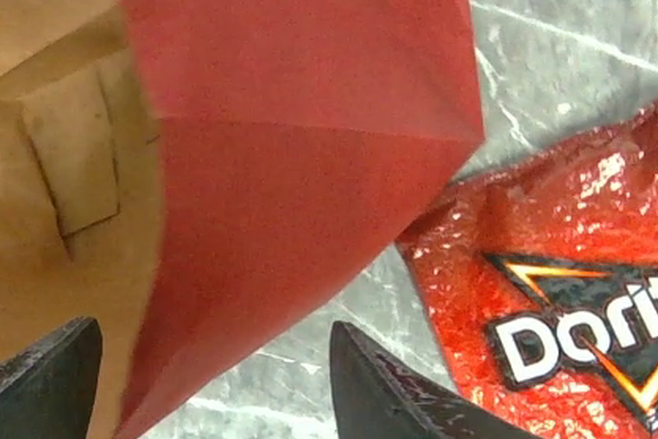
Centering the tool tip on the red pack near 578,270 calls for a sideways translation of 16.2 cm to the right.
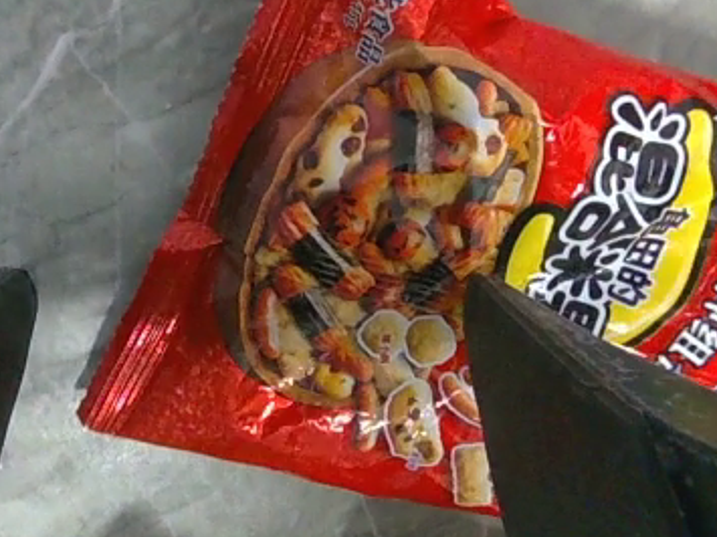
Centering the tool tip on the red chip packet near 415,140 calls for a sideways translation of 2.1 cm to the right.
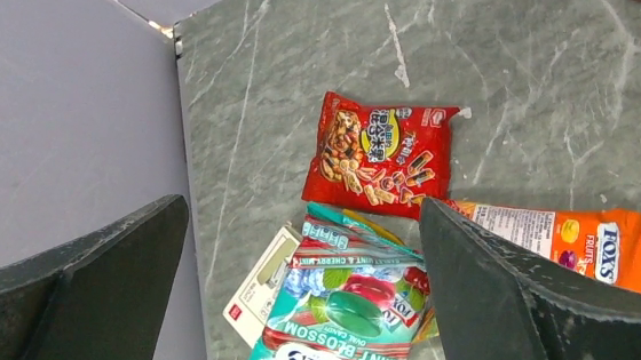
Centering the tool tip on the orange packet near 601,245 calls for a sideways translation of 19.6 cm to the right.
